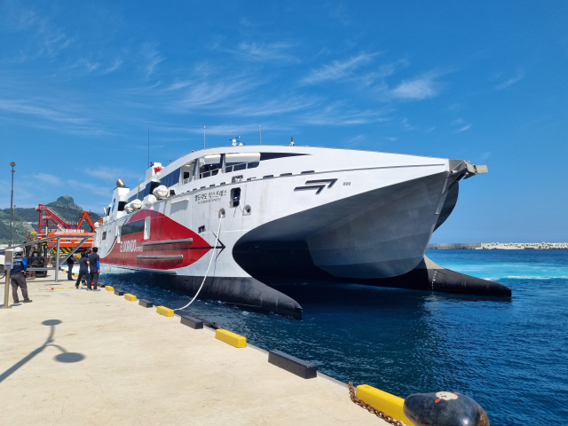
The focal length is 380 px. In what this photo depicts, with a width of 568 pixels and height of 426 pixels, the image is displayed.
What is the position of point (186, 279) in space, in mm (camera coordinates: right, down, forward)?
(-4419, 3007, 17109)

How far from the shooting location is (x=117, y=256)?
91.2ft

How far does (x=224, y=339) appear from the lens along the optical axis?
7242mm

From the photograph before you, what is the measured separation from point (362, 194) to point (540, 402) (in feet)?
26.2

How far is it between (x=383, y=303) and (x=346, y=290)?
430 cm

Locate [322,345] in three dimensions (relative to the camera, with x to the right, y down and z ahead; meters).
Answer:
(0.98, 3.38, 9.58)

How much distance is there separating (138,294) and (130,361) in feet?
51.6

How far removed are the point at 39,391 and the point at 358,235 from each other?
14.3m

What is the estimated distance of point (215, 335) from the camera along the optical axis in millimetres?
7832

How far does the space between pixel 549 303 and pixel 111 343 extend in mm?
18425

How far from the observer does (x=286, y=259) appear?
70.3 feet

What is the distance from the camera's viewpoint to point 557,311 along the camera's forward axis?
49.7 feet

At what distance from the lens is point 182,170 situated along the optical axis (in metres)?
18.6

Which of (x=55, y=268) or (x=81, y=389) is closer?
(x=81, y=389)

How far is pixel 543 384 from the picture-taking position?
7.17 m

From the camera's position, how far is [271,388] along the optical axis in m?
4.74

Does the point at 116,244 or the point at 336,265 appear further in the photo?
the point at 116,244

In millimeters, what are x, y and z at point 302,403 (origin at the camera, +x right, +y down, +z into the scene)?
(206, 2158, 4266)

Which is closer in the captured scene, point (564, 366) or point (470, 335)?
point (564, 366)

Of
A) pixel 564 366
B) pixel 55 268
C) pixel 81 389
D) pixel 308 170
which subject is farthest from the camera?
pixel 55 268

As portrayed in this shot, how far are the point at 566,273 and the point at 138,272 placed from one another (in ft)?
132

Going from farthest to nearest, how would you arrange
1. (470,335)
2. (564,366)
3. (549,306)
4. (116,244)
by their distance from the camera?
(116,244), (549,306), (470,335), (564,366)

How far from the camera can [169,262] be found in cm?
1838
